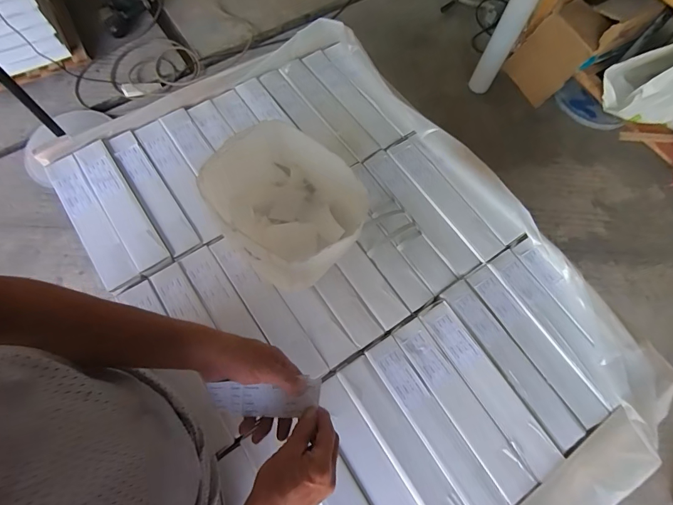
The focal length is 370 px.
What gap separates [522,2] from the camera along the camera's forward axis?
152.3 centimetres

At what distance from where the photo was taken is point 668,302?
5.134 feet

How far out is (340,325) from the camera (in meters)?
0.66

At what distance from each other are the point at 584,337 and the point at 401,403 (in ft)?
1.17

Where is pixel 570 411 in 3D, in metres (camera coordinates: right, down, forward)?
(0.392, 0.266, 0.621)

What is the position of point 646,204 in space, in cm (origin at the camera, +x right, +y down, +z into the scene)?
(145.5, -22.5, 173.9)

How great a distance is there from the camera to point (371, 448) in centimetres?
58.0

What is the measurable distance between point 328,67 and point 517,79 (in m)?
1.40

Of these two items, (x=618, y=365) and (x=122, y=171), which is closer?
(x=618, y=365)

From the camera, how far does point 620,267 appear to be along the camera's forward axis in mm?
1607

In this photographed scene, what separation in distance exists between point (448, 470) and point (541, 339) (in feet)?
0.94

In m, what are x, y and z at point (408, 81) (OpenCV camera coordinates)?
(0.400, -0.952, 2.069)

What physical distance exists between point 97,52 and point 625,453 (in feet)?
9.12

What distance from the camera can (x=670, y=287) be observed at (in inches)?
62.94

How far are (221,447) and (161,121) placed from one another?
667 mm

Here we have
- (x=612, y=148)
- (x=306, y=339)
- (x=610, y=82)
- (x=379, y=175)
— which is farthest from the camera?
(x=612, y=148)

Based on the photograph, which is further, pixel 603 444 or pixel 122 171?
pixel 122 171

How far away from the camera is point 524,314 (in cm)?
69.1

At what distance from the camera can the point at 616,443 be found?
0.59 m

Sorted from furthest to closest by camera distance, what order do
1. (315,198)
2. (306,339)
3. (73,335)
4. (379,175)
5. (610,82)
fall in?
(610,82) → (379,175) → (315,198) → (306,339) → (73,335)

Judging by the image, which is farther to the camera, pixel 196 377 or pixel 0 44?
pixel 0 44

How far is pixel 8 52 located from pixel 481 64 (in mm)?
2165

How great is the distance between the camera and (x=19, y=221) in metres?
1.66
